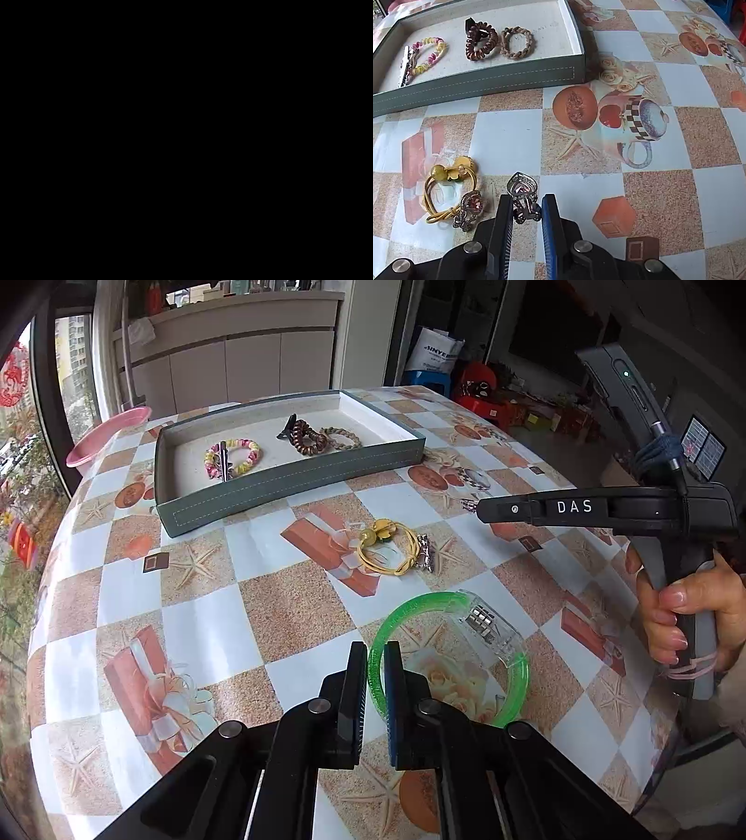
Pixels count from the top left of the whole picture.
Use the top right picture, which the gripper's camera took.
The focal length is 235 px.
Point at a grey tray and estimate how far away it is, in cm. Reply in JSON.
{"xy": [471, 89], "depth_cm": 22.8}
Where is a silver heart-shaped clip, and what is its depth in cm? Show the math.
Position in the image: (523, 200)
Endpoints: (519, 172), (528, 219)
Size in the image = √((528 - 519)² + (219 - 172)²) = 48 px
Actual size ≈ 2.7 cm
Depth = focal length · actual size / size in the image = 235 · 2.7 / 48 = 13.2 cm
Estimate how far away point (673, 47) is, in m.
0.234
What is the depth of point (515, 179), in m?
0.130
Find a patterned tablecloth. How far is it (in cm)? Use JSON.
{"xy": [665, 207], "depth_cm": 14.6}
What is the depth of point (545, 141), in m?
0.195
